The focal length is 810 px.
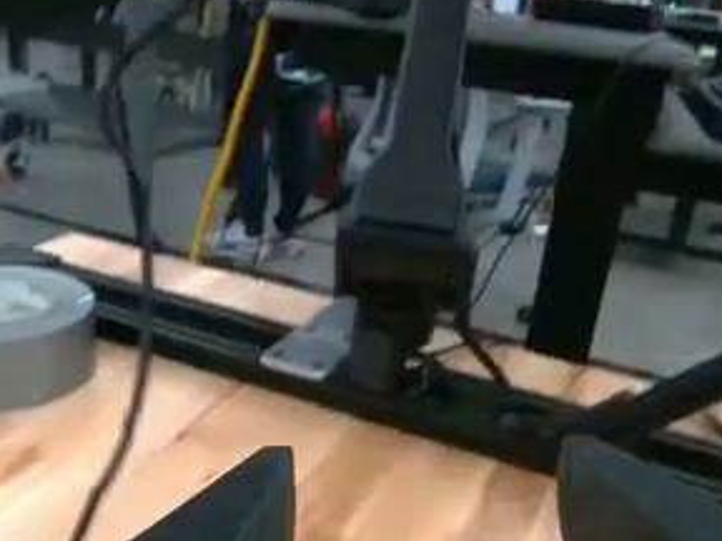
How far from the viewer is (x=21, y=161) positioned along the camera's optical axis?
3.547m

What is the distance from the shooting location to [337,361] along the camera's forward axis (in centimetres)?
58.0

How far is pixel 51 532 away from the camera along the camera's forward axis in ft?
1.339

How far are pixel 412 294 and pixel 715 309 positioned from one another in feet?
9.093

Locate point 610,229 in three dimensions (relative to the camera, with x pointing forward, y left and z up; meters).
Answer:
(0.888, -0.270, 0.044)

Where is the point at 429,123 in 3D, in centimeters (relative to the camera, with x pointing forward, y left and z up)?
(50.2, -4.2, 8.8)

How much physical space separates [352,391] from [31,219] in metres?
2.702

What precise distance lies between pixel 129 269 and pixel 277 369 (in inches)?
9.77

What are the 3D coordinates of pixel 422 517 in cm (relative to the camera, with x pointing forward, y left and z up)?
(45.5, -3.5, -14.2)

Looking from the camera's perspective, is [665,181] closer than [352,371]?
No

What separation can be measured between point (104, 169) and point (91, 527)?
341.7 centimetres

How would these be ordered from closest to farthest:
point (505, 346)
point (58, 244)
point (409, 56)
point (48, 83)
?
1. point (409, 56)
2. point (505, 346)
3. point (58, 244)
4. point (48, 83)

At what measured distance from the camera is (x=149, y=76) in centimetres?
282.3

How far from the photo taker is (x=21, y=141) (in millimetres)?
3630

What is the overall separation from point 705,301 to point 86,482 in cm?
299.8

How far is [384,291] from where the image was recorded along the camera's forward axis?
53.8 centimetres

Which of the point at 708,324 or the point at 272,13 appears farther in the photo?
the point at 708,324

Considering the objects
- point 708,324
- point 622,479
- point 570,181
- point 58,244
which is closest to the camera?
point 622,479

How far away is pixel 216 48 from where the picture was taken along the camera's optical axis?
3.165 meters

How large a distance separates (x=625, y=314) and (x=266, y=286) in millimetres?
2331

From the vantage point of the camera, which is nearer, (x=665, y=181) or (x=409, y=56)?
(x=409, y=56)

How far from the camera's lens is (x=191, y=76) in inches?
127.82

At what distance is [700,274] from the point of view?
3.367 meters
